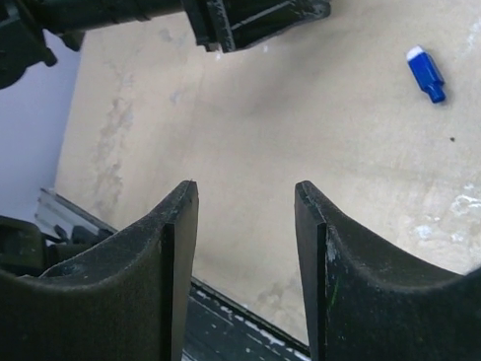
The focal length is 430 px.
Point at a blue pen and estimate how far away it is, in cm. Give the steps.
Location: (421, 62)
Endpoints: (413, 47), (441, 102)
Apparent size = √((441 - 413)² + (102 - 47)²) = 62 px
True size ≈ 4.1 cm
Distance from the camera = focal length · true size / apparent size = 430 · 4.1 / 62 = 28.4 cm
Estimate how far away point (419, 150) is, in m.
0.28
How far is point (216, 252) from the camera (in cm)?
40.5
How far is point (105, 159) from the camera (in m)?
0.61
